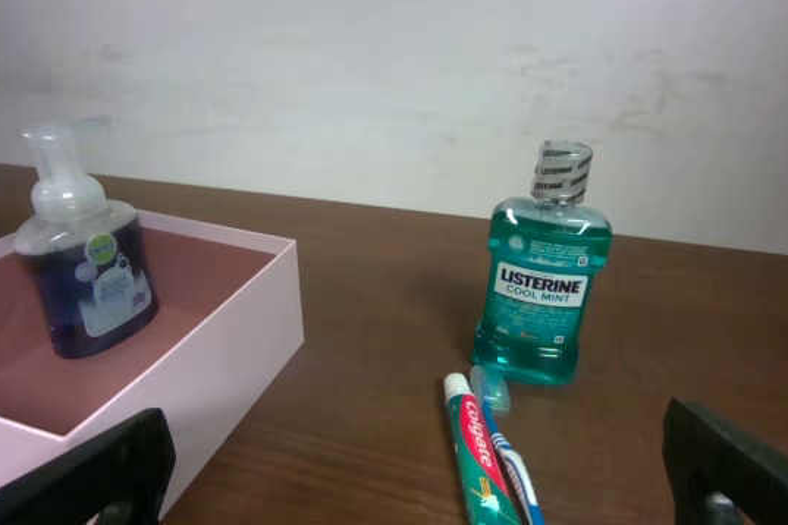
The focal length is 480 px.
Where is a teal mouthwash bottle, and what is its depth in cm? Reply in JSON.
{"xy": [552, 233], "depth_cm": 29.7}
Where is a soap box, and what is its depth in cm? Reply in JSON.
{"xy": [27, 402], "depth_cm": 32.1}
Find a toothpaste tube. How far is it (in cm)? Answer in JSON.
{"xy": [480, 472], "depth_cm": 26.6}
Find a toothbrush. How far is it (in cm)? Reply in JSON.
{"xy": [509, 456], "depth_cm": 28.0}
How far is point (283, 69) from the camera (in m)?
0.590
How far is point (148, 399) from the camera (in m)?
0.223
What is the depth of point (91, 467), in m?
0.072
